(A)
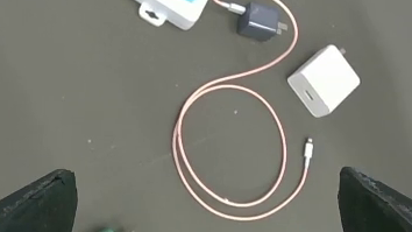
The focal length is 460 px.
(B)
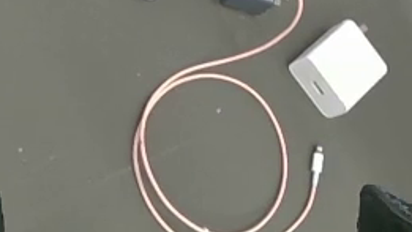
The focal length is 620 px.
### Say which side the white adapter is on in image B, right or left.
Right.

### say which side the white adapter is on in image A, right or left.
Right.

